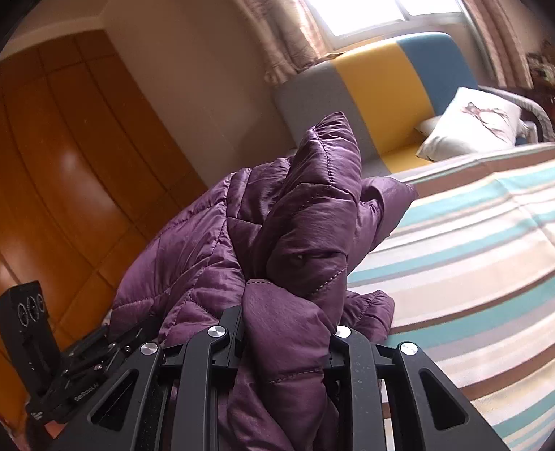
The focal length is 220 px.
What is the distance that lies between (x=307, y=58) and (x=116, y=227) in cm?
141.8

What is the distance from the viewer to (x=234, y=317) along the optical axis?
0.087 meters

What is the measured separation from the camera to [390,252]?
0.898 feet

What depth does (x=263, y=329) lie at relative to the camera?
77 mm

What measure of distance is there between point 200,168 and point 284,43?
118.2cm

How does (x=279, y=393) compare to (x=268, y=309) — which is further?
(x=268, y=309)

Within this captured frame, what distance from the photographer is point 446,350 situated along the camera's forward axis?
13.7 cm

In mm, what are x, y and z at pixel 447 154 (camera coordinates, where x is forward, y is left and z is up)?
(519, -522, 224)

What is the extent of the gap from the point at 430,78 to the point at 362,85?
0.369 meters

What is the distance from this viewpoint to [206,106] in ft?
4.582

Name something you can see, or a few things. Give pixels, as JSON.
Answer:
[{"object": "white printed pillow", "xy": [473, 119]}, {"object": "jacket", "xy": [303, 217]}]

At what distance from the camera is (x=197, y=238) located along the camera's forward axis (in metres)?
0.145

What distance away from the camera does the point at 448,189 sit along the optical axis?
29.3cm

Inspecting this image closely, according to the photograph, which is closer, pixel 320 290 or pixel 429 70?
pixel 320 290

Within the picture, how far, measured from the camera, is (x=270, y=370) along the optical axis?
0.066 metres

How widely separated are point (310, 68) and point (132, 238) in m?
1.365

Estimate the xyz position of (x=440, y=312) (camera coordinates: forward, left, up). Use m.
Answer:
(0.171, -0.165, -0.086)

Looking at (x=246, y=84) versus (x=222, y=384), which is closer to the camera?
(x=222, y=384)
